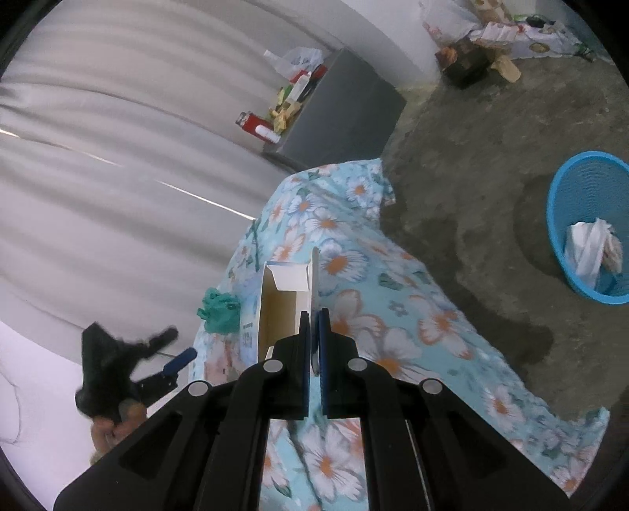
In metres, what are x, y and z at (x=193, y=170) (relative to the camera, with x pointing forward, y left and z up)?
(0.924, 0.528, 0.397)

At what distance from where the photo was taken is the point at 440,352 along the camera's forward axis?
0.15 metres

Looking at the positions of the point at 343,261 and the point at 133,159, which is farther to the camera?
the point at 133,159

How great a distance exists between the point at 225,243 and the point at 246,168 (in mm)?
381

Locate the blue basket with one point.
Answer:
(558, 220)

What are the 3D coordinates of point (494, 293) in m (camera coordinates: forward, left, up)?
(0.461, -0.436, -0.079)

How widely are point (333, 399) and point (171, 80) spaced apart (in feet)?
4.16

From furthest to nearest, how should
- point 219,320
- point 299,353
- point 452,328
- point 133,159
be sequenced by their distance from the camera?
point 133,159
point 219,320
point 452,328
point 299,353

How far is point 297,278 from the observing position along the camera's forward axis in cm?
14.9

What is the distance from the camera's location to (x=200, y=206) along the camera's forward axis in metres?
1.01

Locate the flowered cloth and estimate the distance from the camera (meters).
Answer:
(393, 315), 0.174 meters

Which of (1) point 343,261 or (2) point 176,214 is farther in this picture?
(2) point 176,214

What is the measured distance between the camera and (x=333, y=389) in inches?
2.78

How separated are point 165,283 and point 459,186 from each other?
1344 mm

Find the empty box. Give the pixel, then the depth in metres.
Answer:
[285,299], 0.154 metres

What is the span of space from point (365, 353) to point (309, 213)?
192mm

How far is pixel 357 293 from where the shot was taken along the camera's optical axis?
0.633 ft

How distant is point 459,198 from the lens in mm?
606

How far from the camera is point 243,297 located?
36.1 cm

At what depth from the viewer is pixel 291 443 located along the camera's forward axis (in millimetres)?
169
